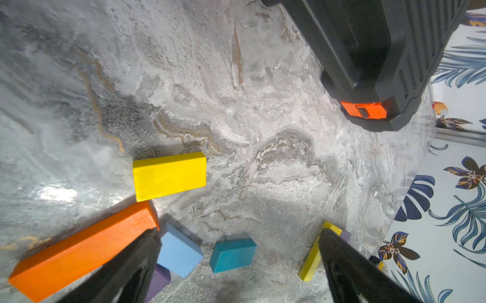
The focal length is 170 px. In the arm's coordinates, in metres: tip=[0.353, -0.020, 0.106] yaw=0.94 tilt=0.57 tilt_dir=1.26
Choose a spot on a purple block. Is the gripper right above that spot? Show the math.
Purple block: at (157, 280)
Where the gripper would land: (195, 178)
Error right in the image ≈ -0.045 m
Error up in the image ≈ -0.094 m
Image right, in the arm's axes = (cos(yaw), sin(yaw)) = (cos(0.94), sin(0.94)) = (0.590, 0.808)
Image up, in the arm's axes = (-sin(yaw), cos(yaw)) = (-0.808, 0.590)
Move = error right × image right + error up × image up = -0.045 × (0.590, 0.808) + (-0.094) × (-0.808, 0.590) = (0.049, -0.092) m
New position = tip + move = (0.353, -0.020) + (0.049, -0.092) = (0.402, -0.112) m
Distance to move = √(0.049² + (-0.092)²) = 0.104 m
Lined up (within 0.02 m)? 0.104 ≥ 0.02, so no
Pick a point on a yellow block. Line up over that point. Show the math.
Yellow block: at (169, 175)
Where the gripper would land: (195, 178)
Error right in the image ≈ -0.022 m
Error up in the image ≈ 0.008 m
Image right, in the arm's axes = (cos(yaw), sin(yaw)) = (cos(0.94), sin(0.94)) = (0.590, 0.808)
Image up, in the arm's axes = (-sin(yaw), cos(yaw)) = (-0.808, 0.590)
Move = error right × image right + error up × image up = -0.022 × (0.590, 0.808) + 0.008 × (-0.808, 0.590) = (-0.019, -0.013) m
New position = tip + move = (0.353, -0.020) + (-0.019, -0.013) = (0.334, -0.033) m
Distance to move = √((-0.019)² + (-0.013)²) = 0.023 m
Lined up to begin with (within 0.02 m)? 0.023 ≥ 0.02, so no
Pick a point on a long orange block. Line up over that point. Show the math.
Long orange block: at (78, 252)
Where the gripper would land: (195, 178)
Error right in the image ≈ -0.093 m
Error up in the image ≈ -0.034 m
Image right, in the arm's axes = (cos(yaw), sin(yaw)) = (cos(0.94), sin(0.94)) = (0.590, 0.808)
Image up, in the arm's axes = (-sin(yaw), cos(yaw)) = (-0.808, 0.590)
Move = error right × image right + error up × image up = -0.093 × (0.590, 0.808) + (-0.034) × (-0.808, 0.590) = (-0.027, -0.095) m
New position = tip + move = (0.353, -0.020) + (-0.027, -0.095) = (0.326, -0.115) m
Distance to move = √((-0.027)² + (-0.095)²) = 0.099 m
Lined up to begin with (within 0.02 m)? 0.099 ≥ 0.02, so no
